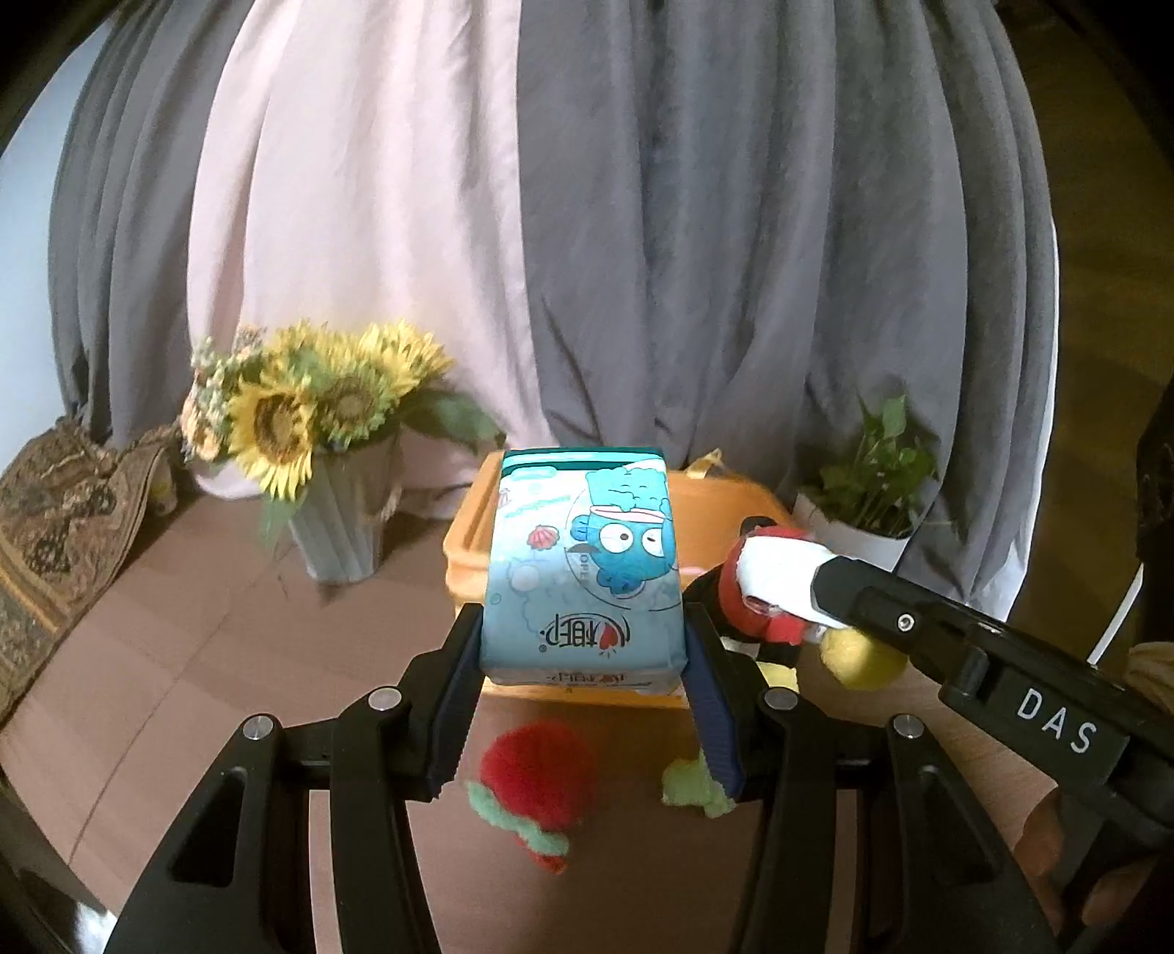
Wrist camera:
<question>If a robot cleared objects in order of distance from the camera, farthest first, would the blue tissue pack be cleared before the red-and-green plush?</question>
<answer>no</answer>
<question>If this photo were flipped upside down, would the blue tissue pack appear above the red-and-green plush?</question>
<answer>no</answer>
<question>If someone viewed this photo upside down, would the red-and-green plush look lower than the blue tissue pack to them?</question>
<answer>no</answer>
